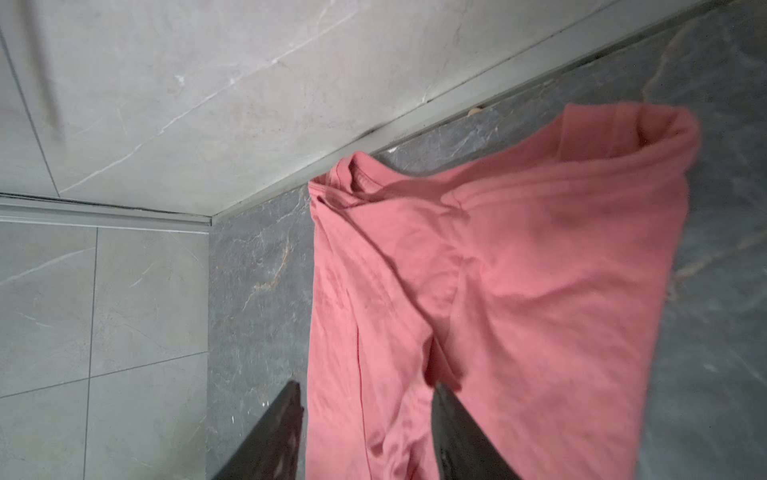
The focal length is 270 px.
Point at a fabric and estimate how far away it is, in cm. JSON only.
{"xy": [491, 272], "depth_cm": 16.6}
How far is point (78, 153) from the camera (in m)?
0.30
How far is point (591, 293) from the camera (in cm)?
13.7
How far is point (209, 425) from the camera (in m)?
0.53
